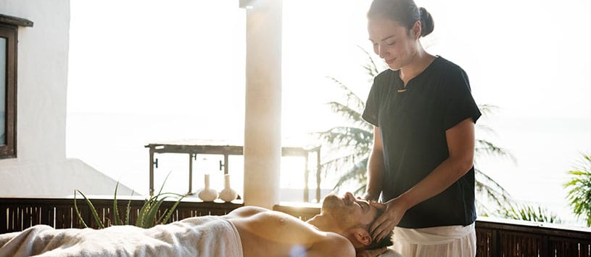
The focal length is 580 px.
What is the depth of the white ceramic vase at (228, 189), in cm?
385.0
